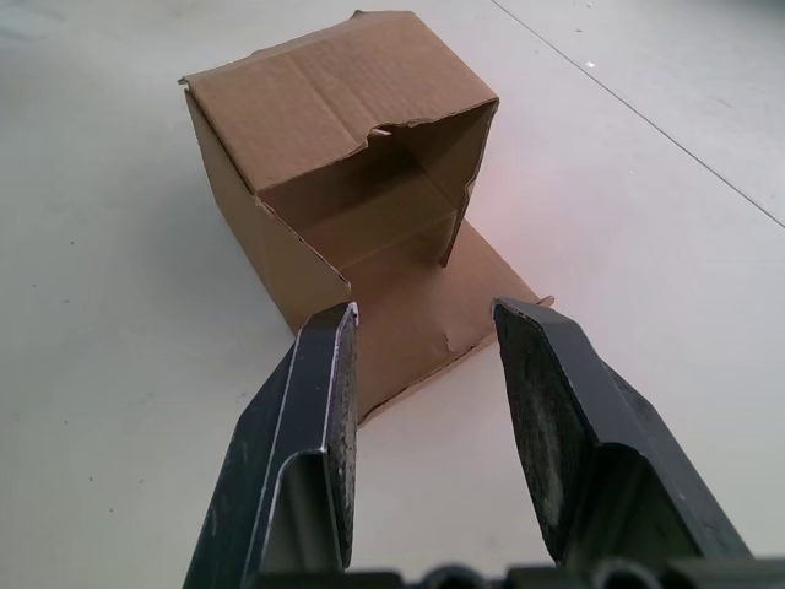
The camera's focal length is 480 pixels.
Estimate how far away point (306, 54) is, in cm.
19.0
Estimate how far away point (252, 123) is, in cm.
16.9
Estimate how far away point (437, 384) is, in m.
0.187
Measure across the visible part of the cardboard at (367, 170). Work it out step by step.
Actual size ≈ 14.5 cm
Edges: (291, 41), (474, 349)
Size in pixels = sqrt((474 - 291)^2 + (349 - 41)^2) = 358 px
